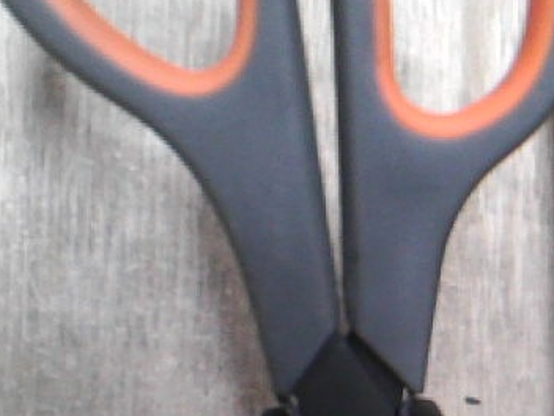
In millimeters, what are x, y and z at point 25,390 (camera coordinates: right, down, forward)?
(-46, 34, 145)

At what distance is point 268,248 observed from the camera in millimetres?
102

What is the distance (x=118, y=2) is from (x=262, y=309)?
7.9cm

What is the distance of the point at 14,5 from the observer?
0.321ft

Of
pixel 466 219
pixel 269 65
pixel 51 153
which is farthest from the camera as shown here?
pixel 466 219

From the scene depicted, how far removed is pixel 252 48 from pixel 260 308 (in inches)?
1.34

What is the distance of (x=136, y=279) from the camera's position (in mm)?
151

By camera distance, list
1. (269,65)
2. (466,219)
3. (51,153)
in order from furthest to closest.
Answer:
(466,219)
(51,153)
(269,65)

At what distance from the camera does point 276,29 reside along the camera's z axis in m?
0.098

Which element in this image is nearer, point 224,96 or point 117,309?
point 224,96

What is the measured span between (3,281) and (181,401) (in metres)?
0.040

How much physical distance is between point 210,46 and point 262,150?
6.5 cm

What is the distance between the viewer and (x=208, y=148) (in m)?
0.100

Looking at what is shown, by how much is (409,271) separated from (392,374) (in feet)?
0.051

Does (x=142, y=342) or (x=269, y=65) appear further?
(x=142, y=342)

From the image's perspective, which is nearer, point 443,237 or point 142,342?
point 443,237

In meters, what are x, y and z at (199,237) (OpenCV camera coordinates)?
(-0.015, 0.006, 0.155)

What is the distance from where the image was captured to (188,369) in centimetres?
15.2

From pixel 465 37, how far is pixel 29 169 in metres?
0.101

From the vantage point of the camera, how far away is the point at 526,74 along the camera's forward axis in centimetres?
10.0

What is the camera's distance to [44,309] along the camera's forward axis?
0.147 meters

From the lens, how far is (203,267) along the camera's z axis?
0.507ft

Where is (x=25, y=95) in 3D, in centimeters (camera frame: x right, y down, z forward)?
(-4.6, -2.0, 14.8)
